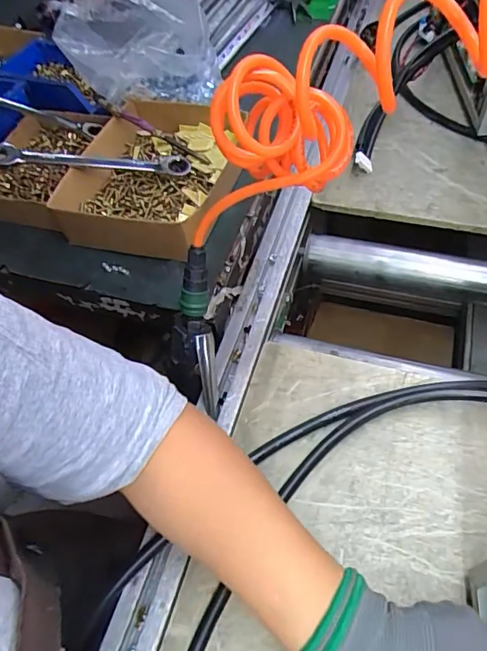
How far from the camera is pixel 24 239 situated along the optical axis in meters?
0.58

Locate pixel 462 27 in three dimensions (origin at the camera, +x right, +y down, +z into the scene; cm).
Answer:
(12.4, -16.9, 26.6)

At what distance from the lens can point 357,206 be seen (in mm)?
580

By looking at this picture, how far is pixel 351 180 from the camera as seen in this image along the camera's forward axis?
602 mm

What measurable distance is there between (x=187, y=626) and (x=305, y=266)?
38.7 cm

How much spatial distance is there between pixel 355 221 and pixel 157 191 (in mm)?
244

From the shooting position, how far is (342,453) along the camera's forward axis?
41.5cm

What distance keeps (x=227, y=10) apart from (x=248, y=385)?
0.76 metres

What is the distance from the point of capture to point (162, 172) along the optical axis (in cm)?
57.3

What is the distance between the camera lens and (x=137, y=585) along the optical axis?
37.3 centimetres

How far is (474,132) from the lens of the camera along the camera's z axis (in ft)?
2.03

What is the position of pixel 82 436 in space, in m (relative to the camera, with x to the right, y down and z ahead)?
(-0.093, 0.065, 0.285)

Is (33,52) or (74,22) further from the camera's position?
(33,52)

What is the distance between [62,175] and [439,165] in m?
0.47

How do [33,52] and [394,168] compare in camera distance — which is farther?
[33,52]

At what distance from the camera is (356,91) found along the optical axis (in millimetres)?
820

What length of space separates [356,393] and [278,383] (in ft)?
0.24

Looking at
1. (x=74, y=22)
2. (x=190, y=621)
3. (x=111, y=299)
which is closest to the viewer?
(x=190, y=621)

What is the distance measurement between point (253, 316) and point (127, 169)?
0.23 meters

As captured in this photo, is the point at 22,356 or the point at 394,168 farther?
the point at 394,168

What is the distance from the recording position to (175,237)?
1.604 feet

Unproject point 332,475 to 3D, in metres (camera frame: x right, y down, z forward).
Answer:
(0.075, 0.125, 0.405)

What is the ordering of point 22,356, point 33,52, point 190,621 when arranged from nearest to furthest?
point 22,356
point 190,621
point 33,52
